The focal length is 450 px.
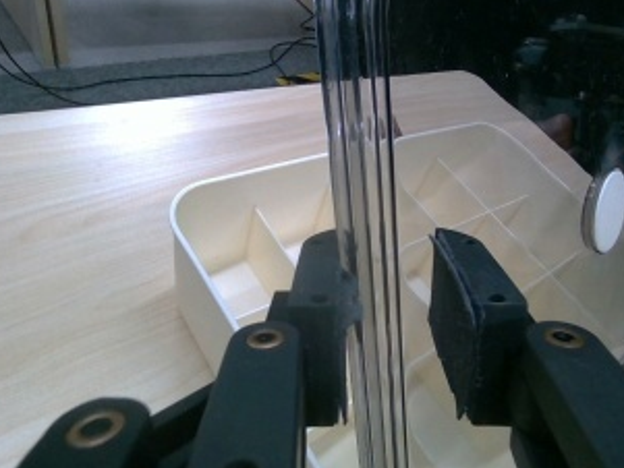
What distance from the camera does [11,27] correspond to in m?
1.35

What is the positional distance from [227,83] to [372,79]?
1.53 m

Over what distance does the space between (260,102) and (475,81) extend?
313 mm

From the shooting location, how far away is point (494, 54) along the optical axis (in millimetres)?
150

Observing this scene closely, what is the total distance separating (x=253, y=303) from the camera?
28.8 cm

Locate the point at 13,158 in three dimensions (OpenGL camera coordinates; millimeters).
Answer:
(-196, 50, -312)

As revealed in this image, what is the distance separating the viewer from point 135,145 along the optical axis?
0.35m

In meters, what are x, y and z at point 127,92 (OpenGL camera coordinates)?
(-0.528, 0.408, -1.338)

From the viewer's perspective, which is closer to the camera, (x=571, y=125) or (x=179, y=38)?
(x=571, y=125)

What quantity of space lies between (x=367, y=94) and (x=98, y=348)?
22.5cm

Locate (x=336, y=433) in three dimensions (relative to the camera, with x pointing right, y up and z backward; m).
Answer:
(0.014, -0.110, -0.246)

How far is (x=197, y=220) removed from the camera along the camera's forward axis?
25.2 centimetres

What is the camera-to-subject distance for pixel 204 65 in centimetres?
153.2

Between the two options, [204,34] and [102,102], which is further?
[204,34]

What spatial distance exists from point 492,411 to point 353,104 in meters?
0.06

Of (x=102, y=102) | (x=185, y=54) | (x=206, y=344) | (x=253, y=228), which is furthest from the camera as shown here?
(x=185, y=54)

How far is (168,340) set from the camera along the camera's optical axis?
0.854 ft

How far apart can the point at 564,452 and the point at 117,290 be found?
0.26 meters

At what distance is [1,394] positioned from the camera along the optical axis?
0.22 m

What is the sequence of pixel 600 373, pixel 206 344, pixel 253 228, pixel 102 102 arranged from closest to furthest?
pixel 600 373 < pixel 206 344 < pixel 253 228 < pixel 102 102

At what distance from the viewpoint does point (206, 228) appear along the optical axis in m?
0.26

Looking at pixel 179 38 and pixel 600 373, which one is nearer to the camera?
pixel 600 373

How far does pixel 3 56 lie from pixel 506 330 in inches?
60.81
